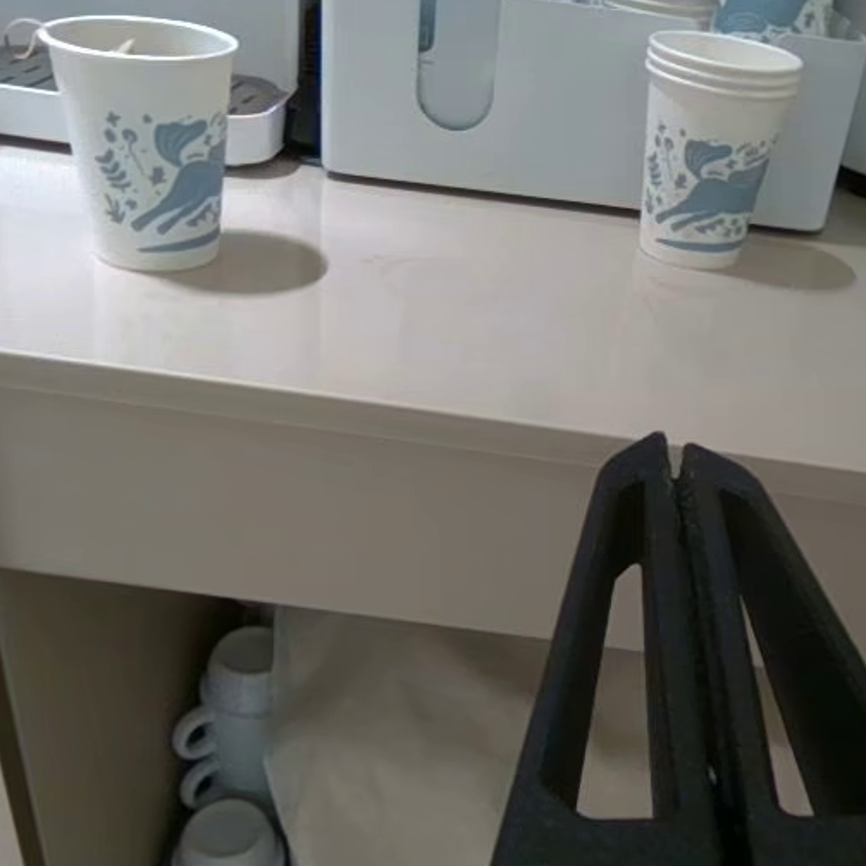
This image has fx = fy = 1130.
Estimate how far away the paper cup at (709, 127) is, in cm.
54.1
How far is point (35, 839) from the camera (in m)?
0.56
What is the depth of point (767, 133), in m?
0.54
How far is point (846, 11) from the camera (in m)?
0.69
